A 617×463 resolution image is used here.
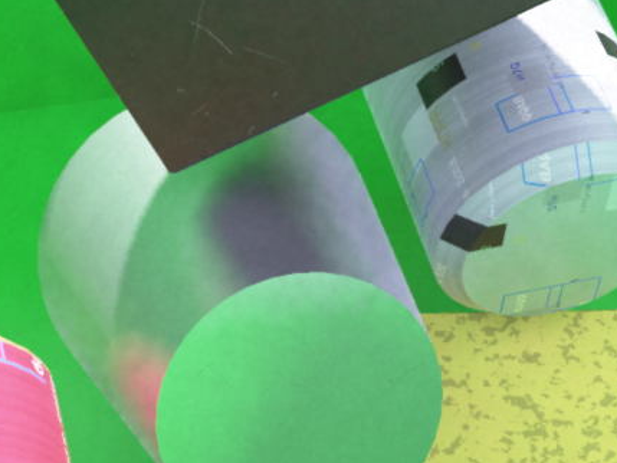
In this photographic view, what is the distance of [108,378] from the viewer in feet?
1.465

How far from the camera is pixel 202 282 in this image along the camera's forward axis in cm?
41.4

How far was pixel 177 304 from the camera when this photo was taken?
414mm

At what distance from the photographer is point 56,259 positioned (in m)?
0.485

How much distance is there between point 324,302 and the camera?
0.409 meters

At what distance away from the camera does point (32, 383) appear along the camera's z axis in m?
0.439

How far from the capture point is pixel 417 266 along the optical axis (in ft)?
1.952

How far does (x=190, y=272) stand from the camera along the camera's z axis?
419 mm

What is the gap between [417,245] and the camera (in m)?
0.601
